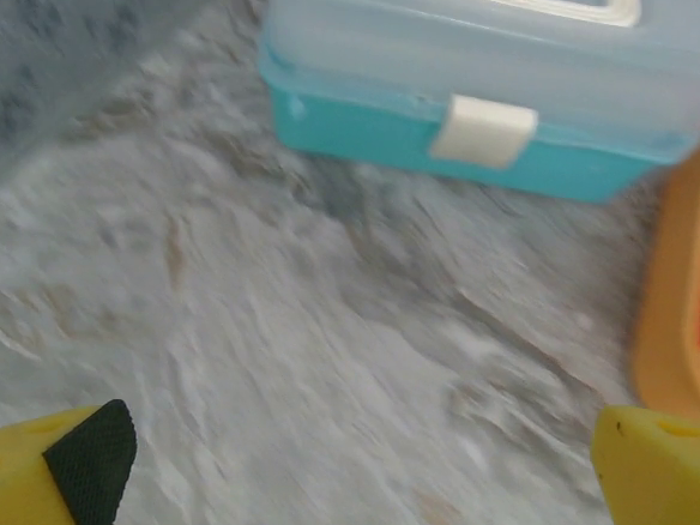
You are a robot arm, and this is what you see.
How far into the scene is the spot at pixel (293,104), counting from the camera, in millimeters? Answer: 274 millimeters or so.
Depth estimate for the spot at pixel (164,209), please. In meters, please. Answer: 0.296 meters from the camera.
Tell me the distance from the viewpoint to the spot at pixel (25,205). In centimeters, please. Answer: It's 28.5 centimeters away.
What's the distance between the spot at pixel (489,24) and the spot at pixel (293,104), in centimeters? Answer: Straight line: 11.4 centimeters.
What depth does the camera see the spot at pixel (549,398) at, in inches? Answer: Roughly 11.1 inches from the viewpoint.
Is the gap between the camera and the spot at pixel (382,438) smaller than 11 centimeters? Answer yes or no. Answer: no
